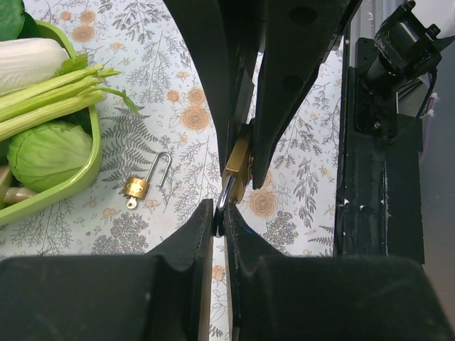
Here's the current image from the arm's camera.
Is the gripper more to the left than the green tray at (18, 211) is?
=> No
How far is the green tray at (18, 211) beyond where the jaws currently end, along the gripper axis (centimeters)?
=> 8.4 centimeters
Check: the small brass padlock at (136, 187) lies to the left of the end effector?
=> Yes
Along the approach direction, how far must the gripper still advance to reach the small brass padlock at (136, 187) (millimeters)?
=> 153 millimeters
